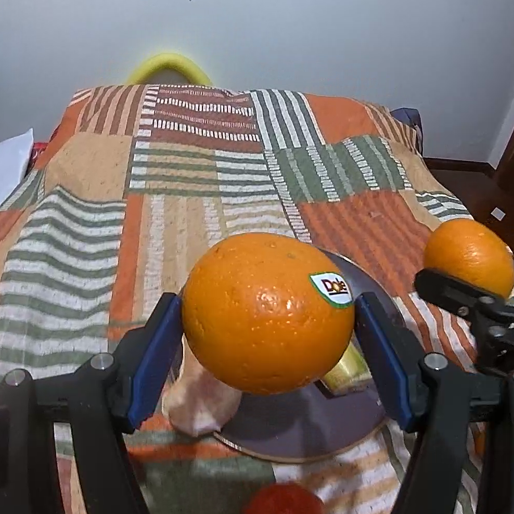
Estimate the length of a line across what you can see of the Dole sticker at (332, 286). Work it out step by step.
True size ≈ 1.4 cm
Edges: (322, 272), (346, 306)
Apparent size = √((346 − 322)² + (306 − 272)²) = 42 px
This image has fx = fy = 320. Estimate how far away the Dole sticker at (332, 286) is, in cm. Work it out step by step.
Depth = focal length × true size / apparent size = 320 × 1.4 / 42 = 10.7 cm
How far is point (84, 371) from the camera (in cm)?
6.4
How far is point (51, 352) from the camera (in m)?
0.188
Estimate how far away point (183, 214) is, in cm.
36.7
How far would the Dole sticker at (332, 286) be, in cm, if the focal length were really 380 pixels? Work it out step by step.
Depth = focal length × true size / apparent size = 380 × 1.4 / 42 = 12.7 cm
